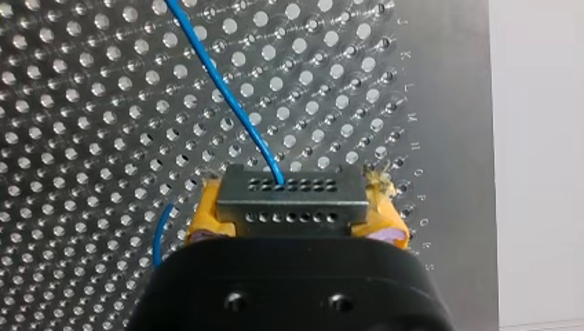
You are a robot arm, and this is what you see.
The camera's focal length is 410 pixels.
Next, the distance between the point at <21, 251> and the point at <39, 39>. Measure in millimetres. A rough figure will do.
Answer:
182
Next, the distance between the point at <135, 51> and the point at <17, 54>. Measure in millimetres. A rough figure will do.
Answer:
84
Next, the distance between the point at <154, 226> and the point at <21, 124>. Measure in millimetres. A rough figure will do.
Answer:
121
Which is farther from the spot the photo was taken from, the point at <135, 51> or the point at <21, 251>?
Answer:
point at <21, 251>
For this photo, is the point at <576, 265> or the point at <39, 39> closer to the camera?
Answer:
point at <39, 39>
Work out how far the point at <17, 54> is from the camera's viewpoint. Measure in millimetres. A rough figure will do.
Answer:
279
